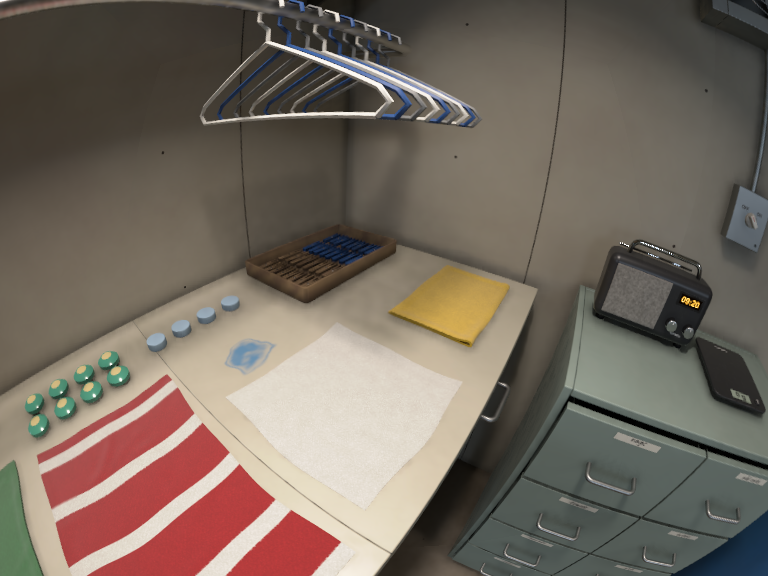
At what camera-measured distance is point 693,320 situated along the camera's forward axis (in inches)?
18.35

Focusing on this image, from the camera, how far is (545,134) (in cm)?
66.7

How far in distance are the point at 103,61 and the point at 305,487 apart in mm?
755

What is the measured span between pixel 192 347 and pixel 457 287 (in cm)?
58.0

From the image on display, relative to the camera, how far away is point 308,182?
910 mm

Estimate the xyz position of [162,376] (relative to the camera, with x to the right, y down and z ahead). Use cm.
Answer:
(-36.8, 14.7, 45.0)

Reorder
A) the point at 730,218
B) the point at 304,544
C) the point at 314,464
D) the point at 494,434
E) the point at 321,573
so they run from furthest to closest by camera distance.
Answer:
1. the point at 494,434
2. the point at 730,218
3. the point at 314,464
4. the point at 304,544
5. the point at 321,573

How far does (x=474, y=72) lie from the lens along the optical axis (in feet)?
2.27

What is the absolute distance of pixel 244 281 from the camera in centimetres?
74.4

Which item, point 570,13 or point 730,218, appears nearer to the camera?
point 730,218

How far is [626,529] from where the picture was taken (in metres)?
0.43

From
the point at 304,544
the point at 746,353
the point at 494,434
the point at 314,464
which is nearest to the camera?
the point at 304,544

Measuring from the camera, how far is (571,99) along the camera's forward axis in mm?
594

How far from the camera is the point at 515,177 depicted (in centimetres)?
75.4

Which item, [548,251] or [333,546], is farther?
[548,251]

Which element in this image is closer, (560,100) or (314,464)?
(314,464)

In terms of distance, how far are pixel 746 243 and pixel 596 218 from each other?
0.41m

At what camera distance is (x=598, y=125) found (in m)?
0.58

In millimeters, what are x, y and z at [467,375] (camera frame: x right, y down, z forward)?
(137, 143, 517)

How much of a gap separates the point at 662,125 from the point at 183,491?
107.6cm

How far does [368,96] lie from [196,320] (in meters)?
0.78

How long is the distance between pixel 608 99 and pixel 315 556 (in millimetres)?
956

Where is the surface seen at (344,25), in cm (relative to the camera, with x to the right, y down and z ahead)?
(-6.5, -43.4, 42.3)
